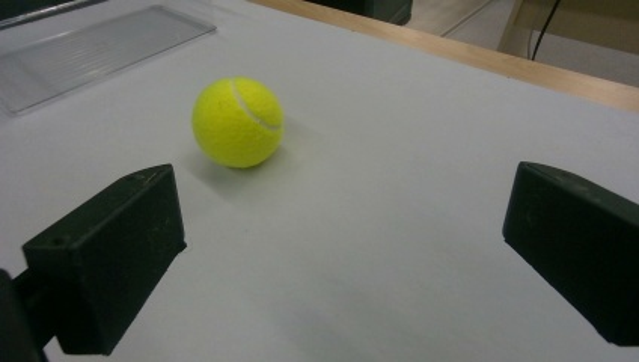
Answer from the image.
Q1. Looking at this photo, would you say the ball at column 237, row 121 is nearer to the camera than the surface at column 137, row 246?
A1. no

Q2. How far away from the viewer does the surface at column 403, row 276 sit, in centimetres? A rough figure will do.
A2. 19 centimetres

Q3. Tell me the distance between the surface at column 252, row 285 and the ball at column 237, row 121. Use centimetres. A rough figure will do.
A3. 11 centimetres

